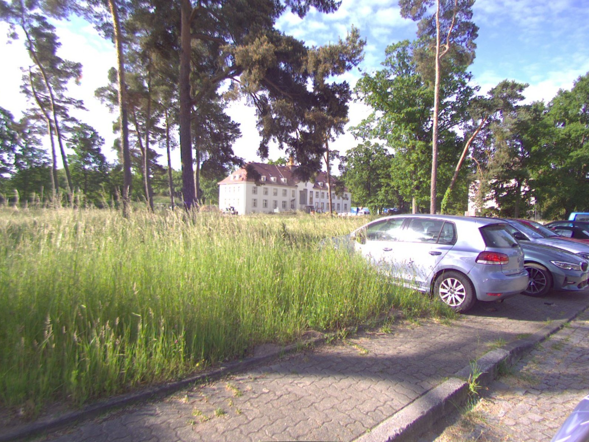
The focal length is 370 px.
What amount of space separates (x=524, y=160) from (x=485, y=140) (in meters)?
14.1

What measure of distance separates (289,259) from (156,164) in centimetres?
5191

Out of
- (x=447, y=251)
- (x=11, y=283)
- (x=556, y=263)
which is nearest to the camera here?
(x=11, y=283)

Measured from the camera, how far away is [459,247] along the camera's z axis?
564 cm

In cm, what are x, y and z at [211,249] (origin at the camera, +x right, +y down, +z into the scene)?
(-102, 34, 454)

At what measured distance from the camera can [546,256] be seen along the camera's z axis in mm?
6958

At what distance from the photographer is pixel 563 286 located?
6.78 m

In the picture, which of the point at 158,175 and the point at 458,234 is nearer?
the point at 458,234

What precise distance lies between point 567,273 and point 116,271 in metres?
7.50

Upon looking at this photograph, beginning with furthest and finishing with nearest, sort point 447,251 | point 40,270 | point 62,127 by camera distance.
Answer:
point 62,127 > point 447,251 > point 40,270

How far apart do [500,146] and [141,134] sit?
152 feet

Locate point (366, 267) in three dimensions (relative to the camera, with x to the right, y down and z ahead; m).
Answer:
(1.09, 0.67, 5.48)

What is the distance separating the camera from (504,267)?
5301 mm

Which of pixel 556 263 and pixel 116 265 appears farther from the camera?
pixel 556 263

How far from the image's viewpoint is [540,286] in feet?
22.7

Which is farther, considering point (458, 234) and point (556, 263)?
point (556, 263)

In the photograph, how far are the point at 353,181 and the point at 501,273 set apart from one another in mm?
74361

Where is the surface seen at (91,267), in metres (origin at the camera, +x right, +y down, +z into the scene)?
(-1.78, 0.39, 3.24)

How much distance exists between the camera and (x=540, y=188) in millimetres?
61160

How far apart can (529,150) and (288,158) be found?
59740mm

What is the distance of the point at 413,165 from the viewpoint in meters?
53.6

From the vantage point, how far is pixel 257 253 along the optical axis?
475cm

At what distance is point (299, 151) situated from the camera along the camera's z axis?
1101cm
